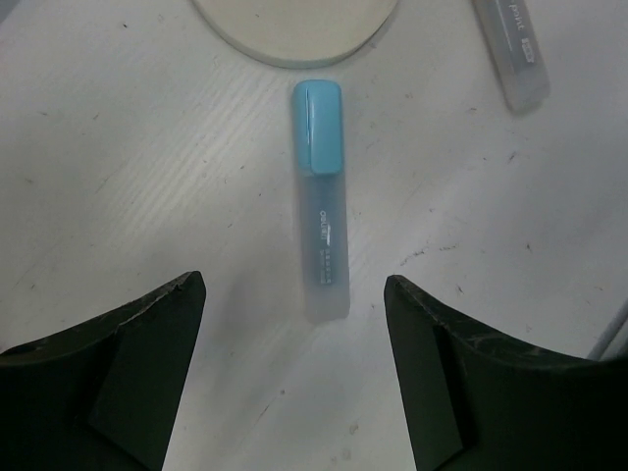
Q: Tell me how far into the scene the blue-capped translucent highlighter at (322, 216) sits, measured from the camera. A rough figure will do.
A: I'd say 19cm.
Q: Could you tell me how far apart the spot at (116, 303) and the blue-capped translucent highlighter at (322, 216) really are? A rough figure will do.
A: Estimated: 11cm.
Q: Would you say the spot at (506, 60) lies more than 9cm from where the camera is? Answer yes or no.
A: Yes
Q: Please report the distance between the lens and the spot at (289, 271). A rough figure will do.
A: Roughly 20cm.
